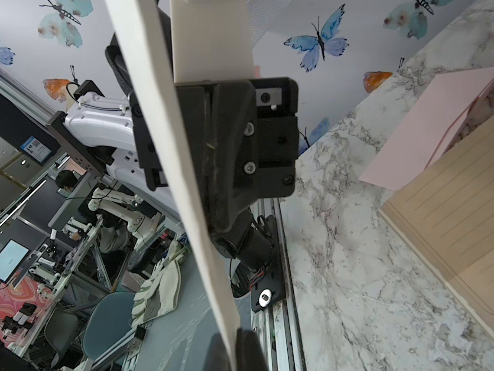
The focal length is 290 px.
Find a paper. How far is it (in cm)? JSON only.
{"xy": [430, 126], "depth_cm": 45.4}
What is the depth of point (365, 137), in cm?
56.6
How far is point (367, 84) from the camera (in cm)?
71.0
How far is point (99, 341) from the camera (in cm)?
126.4
